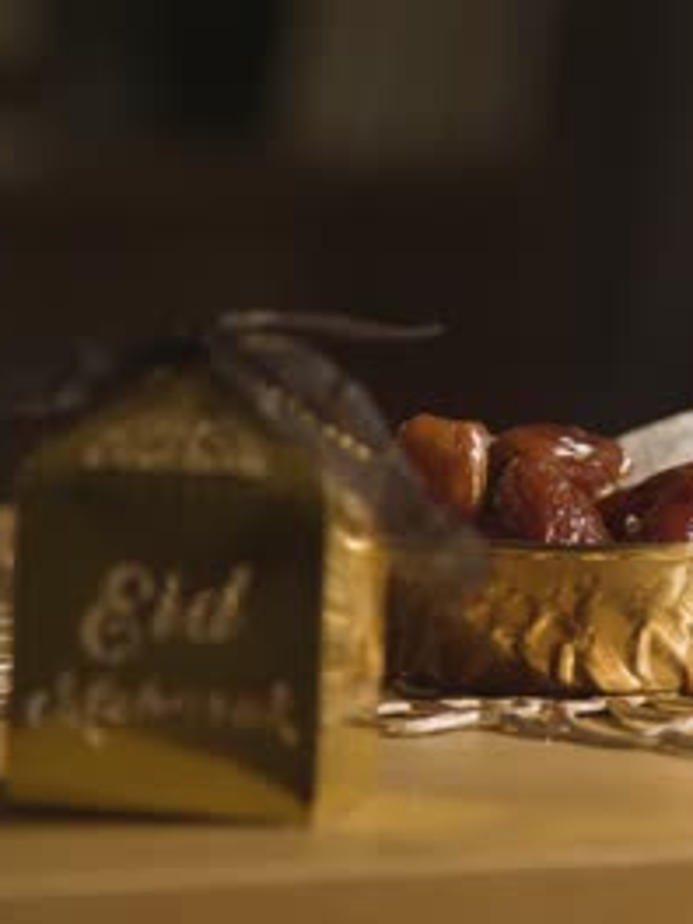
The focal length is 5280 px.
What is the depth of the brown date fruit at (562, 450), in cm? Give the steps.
Opposite edges: (488, 453), (625, 464)
Actual size ≈ 2.6 cm
Size in the image = √((625 − 488)² + (464 − 453)²) = 137 px
Depth = focal length × actual size / size in the image = 5280 × 2.6 / 137 = 100.2 cm
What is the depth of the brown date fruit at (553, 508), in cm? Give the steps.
Opposite edges: (481, 521), (608, 532)
Actual size ≈ 2.4 cm
Size in the image = √((608 − 481)² + (532 − 521)²) = 127 px
Depth = focal length × actual size / size in the image = 5280 × 2.4 / 127 = 99.8 cm
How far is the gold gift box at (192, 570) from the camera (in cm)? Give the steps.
Opposite edges: (192, 372), (192, 816)
Actual size ≈ 7.5 cm
Size in the image = 816 − 372 = 444 px
Depth = focal length × actual size / size in the image = 5280 × 7.5 / 444 = 89.2 cm
